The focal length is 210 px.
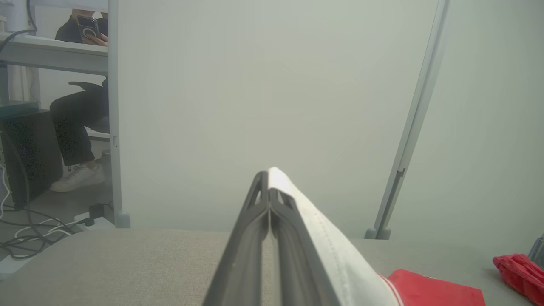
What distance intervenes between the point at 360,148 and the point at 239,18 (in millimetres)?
570

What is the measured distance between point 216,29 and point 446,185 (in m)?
1.033

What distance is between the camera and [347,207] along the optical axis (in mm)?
808

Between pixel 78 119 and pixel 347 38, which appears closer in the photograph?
pixel 347 38

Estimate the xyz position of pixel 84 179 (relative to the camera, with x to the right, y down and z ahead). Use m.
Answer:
(-1.248, 0.111, 1.354)

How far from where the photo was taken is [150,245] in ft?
1.309

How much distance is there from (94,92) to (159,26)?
107.6 centimetres

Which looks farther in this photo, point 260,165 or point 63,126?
point 63,126

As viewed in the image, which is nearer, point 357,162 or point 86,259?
point 86,259

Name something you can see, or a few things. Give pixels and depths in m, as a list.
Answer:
- seated person [80, 118]: 1.251 m

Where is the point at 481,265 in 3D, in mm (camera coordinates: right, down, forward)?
(506, 248, 472)

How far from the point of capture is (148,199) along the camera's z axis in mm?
705

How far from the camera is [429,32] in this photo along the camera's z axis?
666mm

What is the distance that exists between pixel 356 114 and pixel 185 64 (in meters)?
0.567

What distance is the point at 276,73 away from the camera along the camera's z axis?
2.108 ft

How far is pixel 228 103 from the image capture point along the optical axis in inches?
25.53

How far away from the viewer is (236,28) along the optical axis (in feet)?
1.950

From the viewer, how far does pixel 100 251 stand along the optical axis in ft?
1.223
